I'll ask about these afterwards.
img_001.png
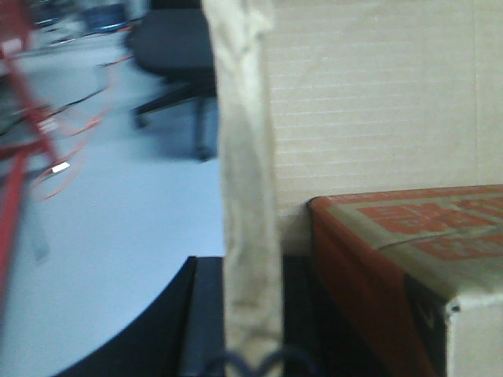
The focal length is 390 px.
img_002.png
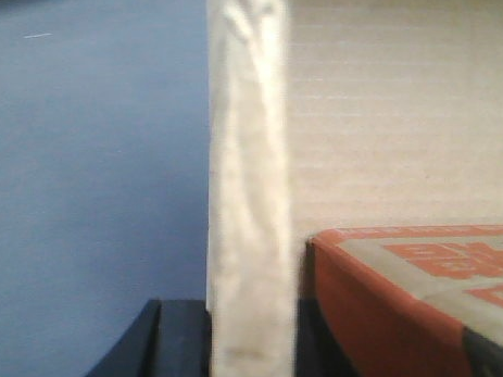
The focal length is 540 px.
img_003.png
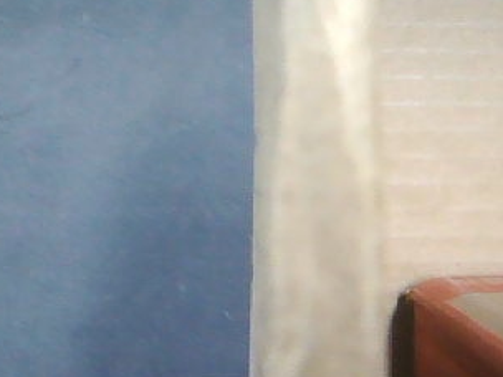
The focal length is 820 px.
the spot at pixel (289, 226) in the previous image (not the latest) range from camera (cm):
8.4
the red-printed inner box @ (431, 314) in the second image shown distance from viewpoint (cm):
12.7
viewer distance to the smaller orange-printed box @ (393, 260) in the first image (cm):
14.8
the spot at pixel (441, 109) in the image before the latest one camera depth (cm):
27.0
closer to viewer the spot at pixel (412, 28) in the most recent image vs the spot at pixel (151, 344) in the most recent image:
spot at pixel (412, 28) in the most recent image
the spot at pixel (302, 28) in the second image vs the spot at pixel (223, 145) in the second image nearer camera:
spot at pixel (223, 145) in the second image
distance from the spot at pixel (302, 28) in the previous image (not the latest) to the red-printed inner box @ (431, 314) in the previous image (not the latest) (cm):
15.9
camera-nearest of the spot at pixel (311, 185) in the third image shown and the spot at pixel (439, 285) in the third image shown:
spot at pixel (311, 185) in the third image shown
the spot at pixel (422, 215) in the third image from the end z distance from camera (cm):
18.6
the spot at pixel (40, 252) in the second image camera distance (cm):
51.5
